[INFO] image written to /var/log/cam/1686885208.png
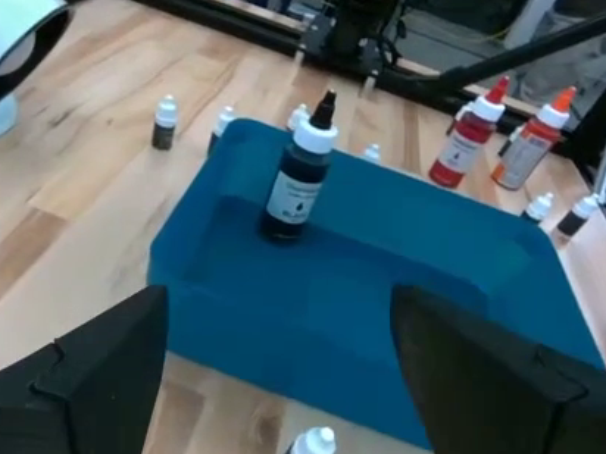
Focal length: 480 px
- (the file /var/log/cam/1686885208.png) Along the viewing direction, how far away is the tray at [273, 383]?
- 27.0 cm
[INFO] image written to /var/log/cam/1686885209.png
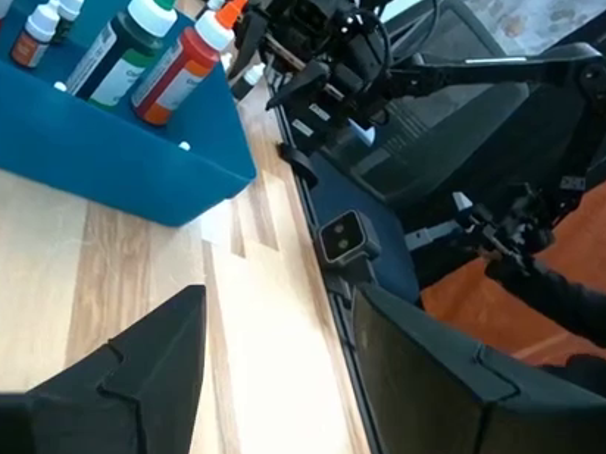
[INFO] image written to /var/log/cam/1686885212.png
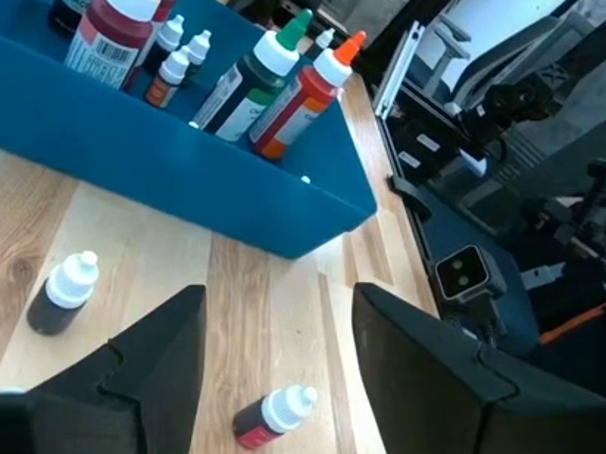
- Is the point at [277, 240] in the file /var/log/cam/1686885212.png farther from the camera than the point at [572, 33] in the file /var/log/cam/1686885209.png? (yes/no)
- no
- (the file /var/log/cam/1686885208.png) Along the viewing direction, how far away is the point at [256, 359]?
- 25.9 cm
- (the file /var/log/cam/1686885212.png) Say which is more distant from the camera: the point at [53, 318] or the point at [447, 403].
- the point at [53, 318]
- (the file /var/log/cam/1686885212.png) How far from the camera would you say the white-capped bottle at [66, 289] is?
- 17.8 cm
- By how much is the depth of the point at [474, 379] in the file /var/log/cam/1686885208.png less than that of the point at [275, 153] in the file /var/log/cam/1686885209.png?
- 48.6 cm
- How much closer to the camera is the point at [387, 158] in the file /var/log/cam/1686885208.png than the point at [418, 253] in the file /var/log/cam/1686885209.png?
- 143.8 cm
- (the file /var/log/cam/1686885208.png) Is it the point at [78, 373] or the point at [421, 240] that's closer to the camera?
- the point at [78, 373]
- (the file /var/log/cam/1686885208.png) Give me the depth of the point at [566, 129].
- 74.6 cm
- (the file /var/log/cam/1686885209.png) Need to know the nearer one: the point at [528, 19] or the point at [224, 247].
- the point at [224, 247]
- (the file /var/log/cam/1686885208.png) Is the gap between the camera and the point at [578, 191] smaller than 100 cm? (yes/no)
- yes
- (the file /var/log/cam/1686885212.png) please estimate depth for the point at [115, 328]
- 22.0 cm
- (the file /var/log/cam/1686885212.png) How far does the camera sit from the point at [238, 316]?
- 28.2 cm
